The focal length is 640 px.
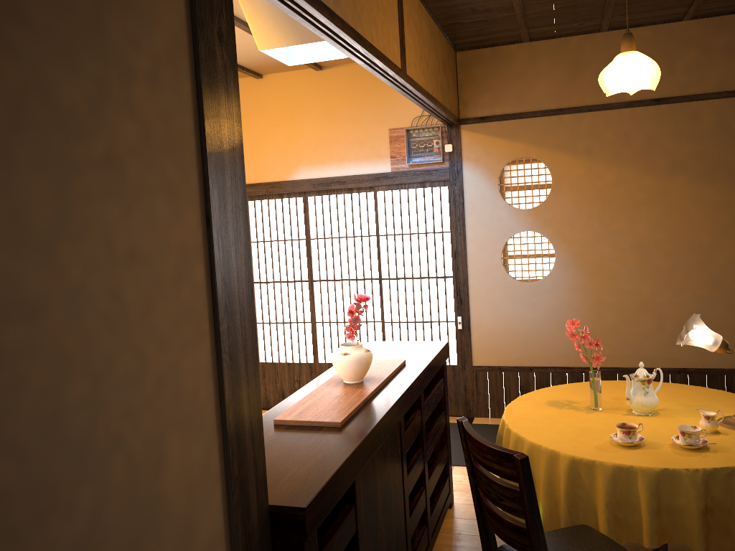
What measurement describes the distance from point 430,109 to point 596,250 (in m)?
1.76

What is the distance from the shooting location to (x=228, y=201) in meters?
1.56

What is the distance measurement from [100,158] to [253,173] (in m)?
4.71

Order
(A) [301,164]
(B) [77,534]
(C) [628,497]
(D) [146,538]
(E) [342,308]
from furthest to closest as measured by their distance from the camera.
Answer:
(E) [342,308]
(A) [301,164]
(C) [628,497]
(D) [146,538]
(B) [77,534]

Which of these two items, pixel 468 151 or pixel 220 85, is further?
pixel 468 151

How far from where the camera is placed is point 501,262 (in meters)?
5.20

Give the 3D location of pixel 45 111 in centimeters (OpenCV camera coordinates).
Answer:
(-52, -24, 103)

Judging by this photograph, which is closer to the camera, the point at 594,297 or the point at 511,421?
the point at 511,421

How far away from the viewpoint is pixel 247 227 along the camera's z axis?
1644 mm

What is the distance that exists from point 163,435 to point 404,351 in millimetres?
2322

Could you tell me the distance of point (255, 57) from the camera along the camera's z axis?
5078 millimetres

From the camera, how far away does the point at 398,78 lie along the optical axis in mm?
3329

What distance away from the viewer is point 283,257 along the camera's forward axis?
8110mm

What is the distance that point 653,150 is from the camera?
481 centimetres

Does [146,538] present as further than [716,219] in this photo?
No

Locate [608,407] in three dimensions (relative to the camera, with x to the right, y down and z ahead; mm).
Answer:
(1216, 762, 3212)

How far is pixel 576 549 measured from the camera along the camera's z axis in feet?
7.48

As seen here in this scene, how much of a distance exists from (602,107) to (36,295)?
4.68 m

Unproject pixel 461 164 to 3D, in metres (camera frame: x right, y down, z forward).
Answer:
(0.77, -0.76, 5.23)

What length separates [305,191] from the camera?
5.68 m

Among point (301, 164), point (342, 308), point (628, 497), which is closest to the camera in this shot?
point (628, 497)

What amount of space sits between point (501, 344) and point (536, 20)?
251 centimetres

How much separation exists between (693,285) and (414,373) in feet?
9.42
